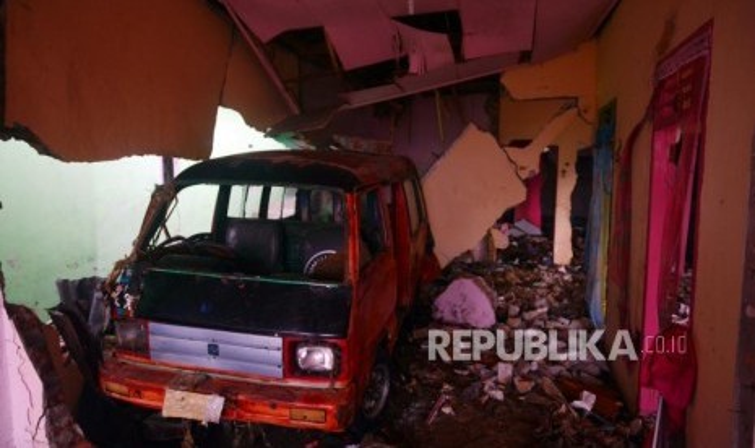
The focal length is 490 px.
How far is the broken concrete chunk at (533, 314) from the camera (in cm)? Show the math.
Edge pixels: (522, 317), (548, 310)
Physical size ~ 34.7 cm
Size in the image = sqrt((548 - 522)**2 + (317 - 310)**2) = 27 px
Depth = focal length * physical size / size in the image = 490 * 34.7 / 27 = 629.7 cm
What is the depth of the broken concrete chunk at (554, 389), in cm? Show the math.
Edge pixels: (543, 376), (564, 402)
Physical size ~ 29.7 cm
Size in the image = sqrt((564 - 543)**2 + (402 - 376)**2) = 33 px
Depth = focal length * physical size / size in the image = 490 * 29.7 / 33 = 441.0 cm
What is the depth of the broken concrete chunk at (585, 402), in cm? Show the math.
Edge pixels: (572, 402), (591, 410)
Physical size ~ 17.6 cm
Size in the image = sqrt((591 - 572)**2 + (410 - 402)**2) = 21 px
Depth = focal length * physical size / size in the image = 490 * 17.6 / 21 = 410.7 cm
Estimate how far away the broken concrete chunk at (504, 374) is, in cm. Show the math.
Edge pixels: (504, 362), (504, 383)
Physical size ~ 20.5 cm
Size in the image = 383 - 362 = 21 px
Depth = focal length * physical size / size in the image = 490 * 20.5 / 21 = 478.3 cm
